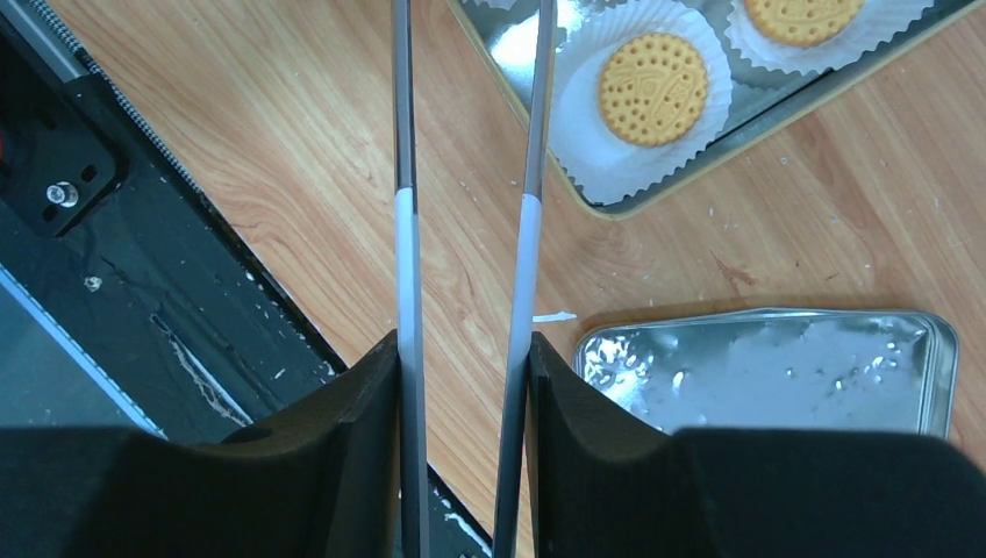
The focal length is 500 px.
lateral delta fingertips to the cookie seen at <655, 76> Answer: right: 8 cm
Where along the depth axis is the cookie seen at <655, 76>, counting from the camera? Answer: ~22 cm
